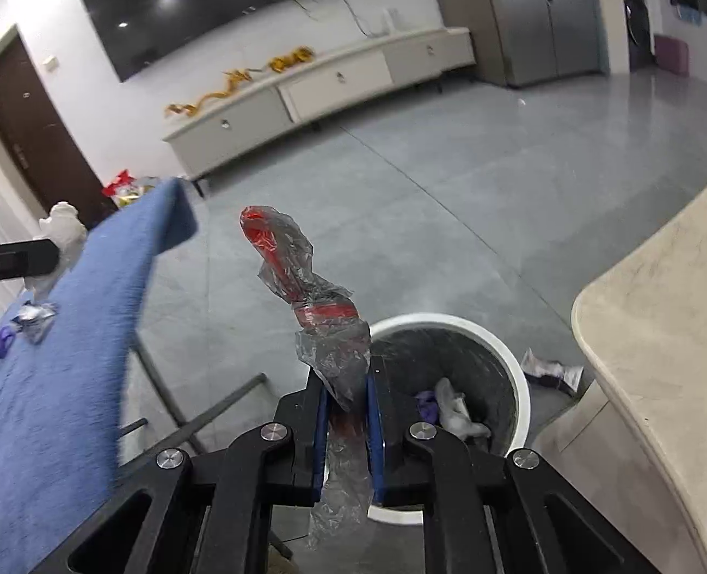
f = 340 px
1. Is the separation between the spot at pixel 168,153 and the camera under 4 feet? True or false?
false
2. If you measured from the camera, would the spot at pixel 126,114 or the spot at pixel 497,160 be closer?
spot at pixel 497,160
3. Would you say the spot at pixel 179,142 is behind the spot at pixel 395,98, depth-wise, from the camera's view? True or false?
false
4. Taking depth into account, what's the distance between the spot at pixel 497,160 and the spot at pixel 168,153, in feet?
5.7
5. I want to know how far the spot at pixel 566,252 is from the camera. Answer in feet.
2.3
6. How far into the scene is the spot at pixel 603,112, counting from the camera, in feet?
3.7
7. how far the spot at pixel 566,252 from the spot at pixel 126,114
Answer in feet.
7.1
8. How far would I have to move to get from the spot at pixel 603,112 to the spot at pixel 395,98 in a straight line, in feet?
4.1
